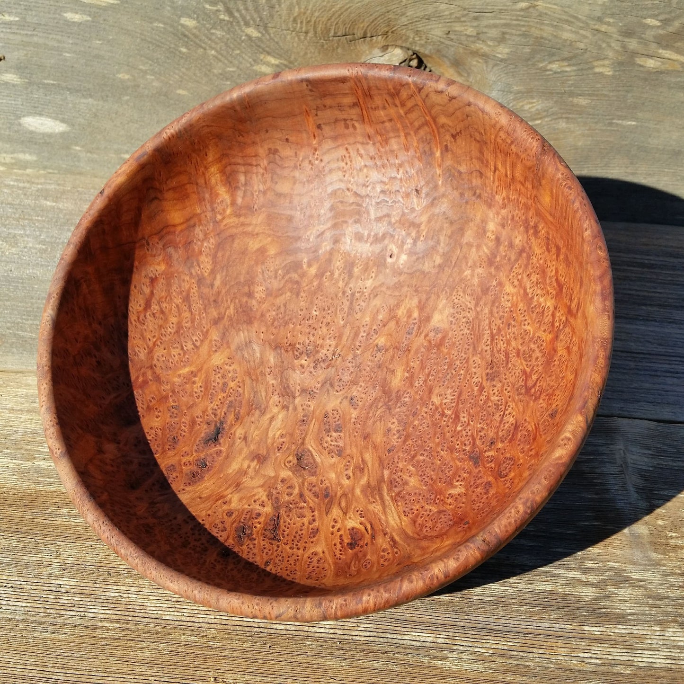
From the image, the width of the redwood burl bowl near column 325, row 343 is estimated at 9 inches.
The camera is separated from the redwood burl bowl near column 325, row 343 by 20 inches.
